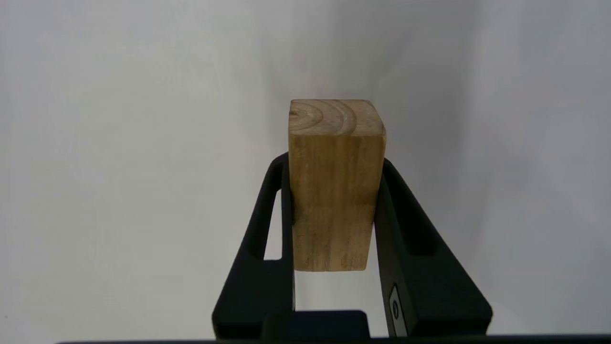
**depth of the arched block
Answer in centimeters.**
~10 centimeters.

**Estimate the physical length of the arched block from the picture. Answer in centimeters.**
~7 centimeters.

**The arched block — how wide is it in reality in centimeters?**
~3 centimeters.

